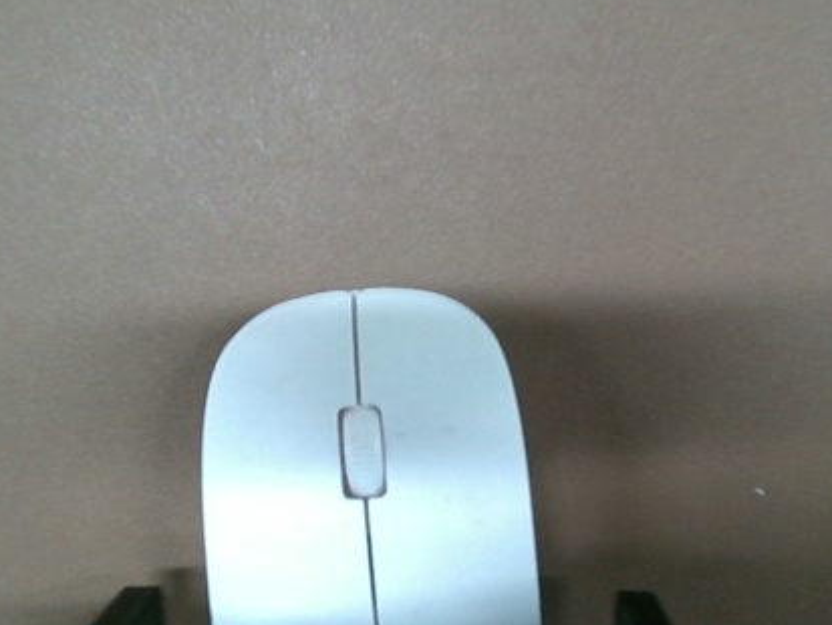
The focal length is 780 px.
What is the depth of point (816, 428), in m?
0.160
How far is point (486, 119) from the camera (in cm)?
14.8
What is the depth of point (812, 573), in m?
0.164
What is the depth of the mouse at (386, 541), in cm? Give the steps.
Physical span ≈ 5.9 cm
Endpoints: (206, 550), (534, 535)
Span in pixels = √((534 − 206)² + (550 − 535)²) = 328 px
Distance = focal length × physical span / span in pixels = 780 × 5.9 / 328 = 14.0 cm
